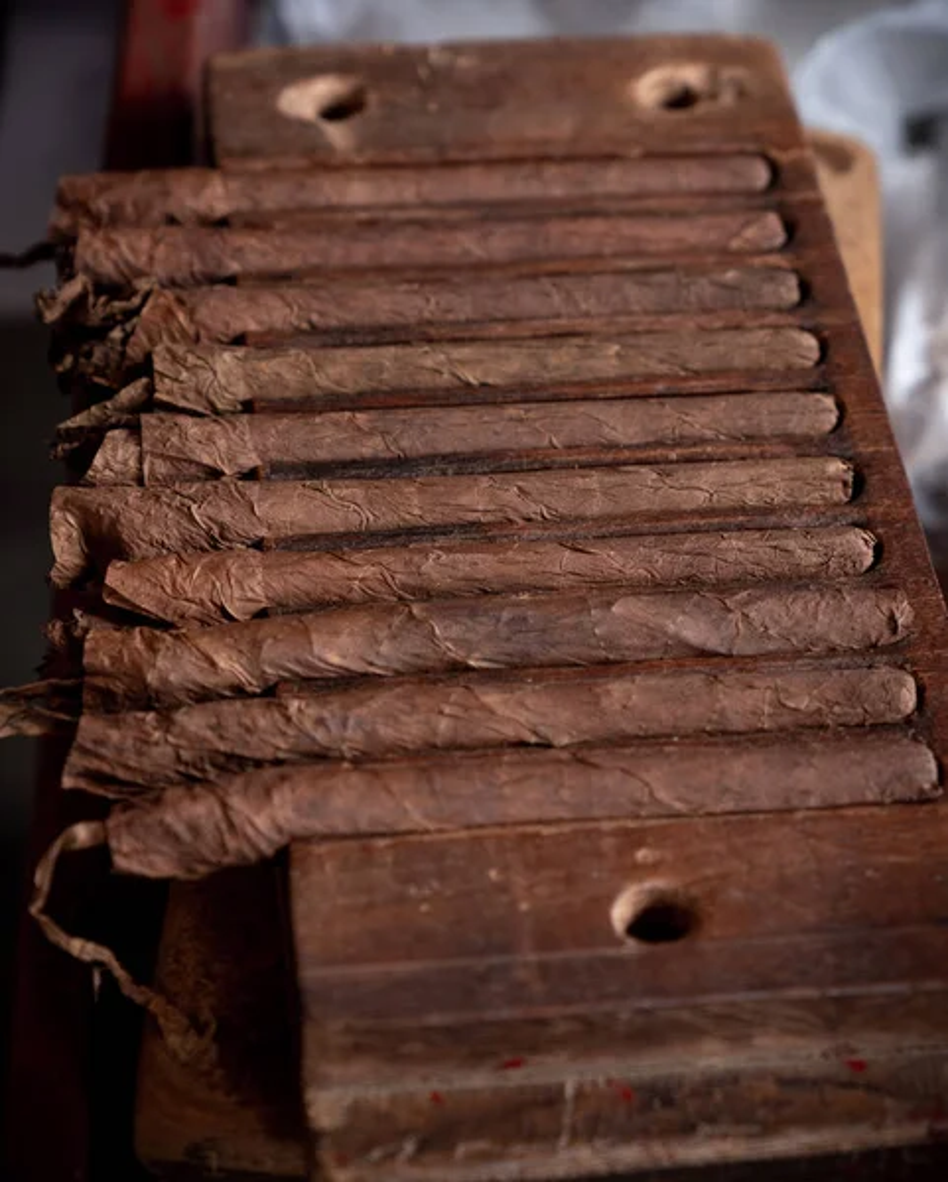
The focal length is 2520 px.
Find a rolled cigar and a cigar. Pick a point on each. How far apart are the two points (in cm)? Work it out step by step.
Rolled cigar: pixel (464, 804), depth ≈ 47.8 cm
Cigar: pixel (472, 720), depth ≈ 48.7 cm
Difference in the image plane ≈ 1.6 cm
Depth difference = 48.7 - 47.8 = 0.9 cm
Distance = √(difference in the image plane² + depth difference²) = √(1.6² + 0.9²) = 1.8 cm
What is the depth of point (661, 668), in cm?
49.7
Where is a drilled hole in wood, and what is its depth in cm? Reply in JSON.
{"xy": [686, 87], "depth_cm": 60.5}
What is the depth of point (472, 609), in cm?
49.9
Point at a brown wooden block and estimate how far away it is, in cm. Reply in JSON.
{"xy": [497, 101], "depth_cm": 59.3}
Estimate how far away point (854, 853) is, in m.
0.474
